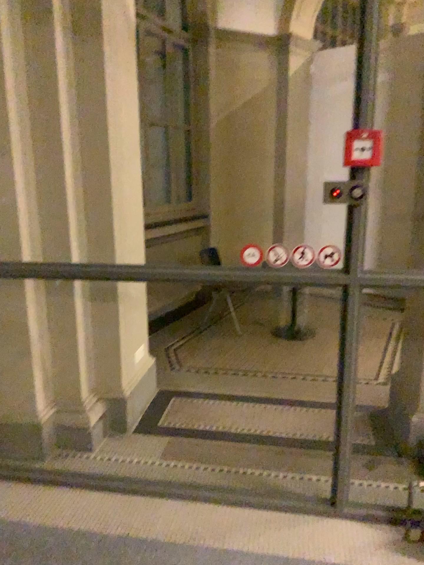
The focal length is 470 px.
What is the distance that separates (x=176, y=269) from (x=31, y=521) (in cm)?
136

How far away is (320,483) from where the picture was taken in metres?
2.44

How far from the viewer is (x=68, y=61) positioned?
2.52 meters

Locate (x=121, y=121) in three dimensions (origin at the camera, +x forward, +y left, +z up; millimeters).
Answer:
(2721, 521, 900)

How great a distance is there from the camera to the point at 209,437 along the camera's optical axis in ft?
9.48

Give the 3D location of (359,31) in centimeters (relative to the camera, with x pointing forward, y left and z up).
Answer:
(176, -56, 92)

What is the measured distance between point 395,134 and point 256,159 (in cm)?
55

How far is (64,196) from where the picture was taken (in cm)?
262

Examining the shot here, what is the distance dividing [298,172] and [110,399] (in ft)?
6.09

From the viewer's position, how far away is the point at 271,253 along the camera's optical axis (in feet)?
6.55

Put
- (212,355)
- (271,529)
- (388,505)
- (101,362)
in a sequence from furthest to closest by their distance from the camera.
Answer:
(212,355), (101,362), (388,505), (271,529)

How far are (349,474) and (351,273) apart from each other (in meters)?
1.22

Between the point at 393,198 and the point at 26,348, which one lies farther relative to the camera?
the point at 26,348

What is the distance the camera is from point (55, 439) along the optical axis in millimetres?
2723

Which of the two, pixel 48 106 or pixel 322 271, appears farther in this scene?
pixel 48 106

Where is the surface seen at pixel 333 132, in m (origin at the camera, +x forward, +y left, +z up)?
(1.86, -0.49, 0.57)

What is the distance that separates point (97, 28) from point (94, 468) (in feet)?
7.73

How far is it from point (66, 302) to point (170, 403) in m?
1.10

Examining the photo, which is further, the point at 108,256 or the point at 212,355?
the point at 212,355

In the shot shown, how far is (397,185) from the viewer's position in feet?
6.17

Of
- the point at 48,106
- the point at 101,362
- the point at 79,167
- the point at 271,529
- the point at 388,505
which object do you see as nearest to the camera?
the point at 271,529

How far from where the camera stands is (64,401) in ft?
9.15

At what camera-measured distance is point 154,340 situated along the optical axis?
459 cm
